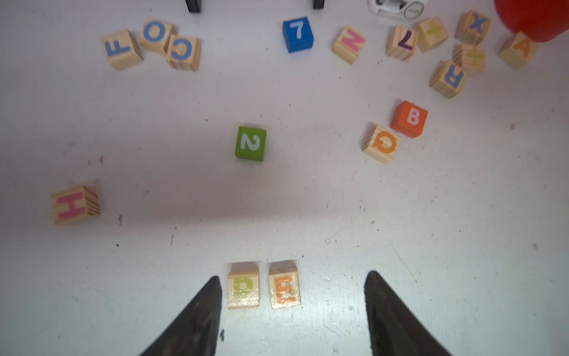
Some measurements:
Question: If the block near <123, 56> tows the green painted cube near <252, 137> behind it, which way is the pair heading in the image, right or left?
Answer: Left.

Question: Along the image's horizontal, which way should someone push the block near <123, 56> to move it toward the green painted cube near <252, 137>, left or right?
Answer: Right.

